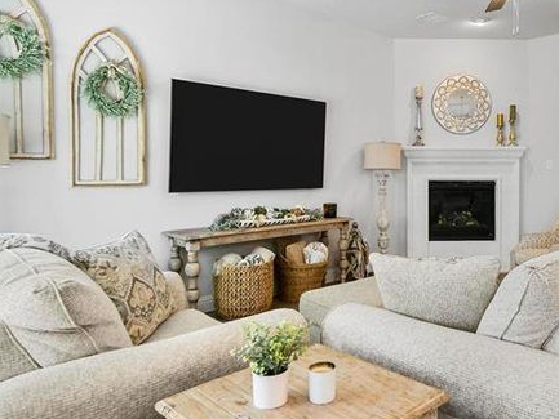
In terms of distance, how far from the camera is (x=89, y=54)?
354 cm

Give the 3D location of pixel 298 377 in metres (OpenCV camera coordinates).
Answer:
(0.08, 0.50, 1.50)

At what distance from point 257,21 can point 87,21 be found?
1.40 metres

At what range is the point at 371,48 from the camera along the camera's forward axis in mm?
5161

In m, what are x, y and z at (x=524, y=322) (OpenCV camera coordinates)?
(0.77, 0.35, 1.40)

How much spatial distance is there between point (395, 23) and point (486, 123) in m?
1.57

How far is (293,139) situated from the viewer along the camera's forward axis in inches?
180

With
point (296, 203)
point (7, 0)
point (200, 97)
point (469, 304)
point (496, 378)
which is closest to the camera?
point (496, 378)

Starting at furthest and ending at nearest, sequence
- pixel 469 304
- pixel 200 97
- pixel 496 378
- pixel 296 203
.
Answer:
pixel 296 203
pixel 200 97
pixel 469 304
pixel 496 378

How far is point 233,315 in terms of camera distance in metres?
3.90

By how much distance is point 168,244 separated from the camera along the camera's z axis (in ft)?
13.0

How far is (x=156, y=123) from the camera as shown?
387 cm

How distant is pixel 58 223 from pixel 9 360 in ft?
6.86

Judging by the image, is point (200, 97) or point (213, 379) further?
point (200, 97)

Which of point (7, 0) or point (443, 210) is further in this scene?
point (443, 210)

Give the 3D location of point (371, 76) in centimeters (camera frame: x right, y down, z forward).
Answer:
(105, -149, 519)

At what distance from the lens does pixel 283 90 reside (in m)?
4.53

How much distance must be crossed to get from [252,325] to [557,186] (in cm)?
474

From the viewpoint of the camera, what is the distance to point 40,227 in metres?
3.45

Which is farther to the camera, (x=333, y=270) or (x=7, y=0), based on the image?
(x=333, y=270)

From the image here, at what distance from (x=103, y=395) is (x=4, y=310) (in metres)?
0.40

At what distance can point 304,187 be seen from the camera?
475 cm

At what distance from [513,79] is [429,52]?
104 centimetres
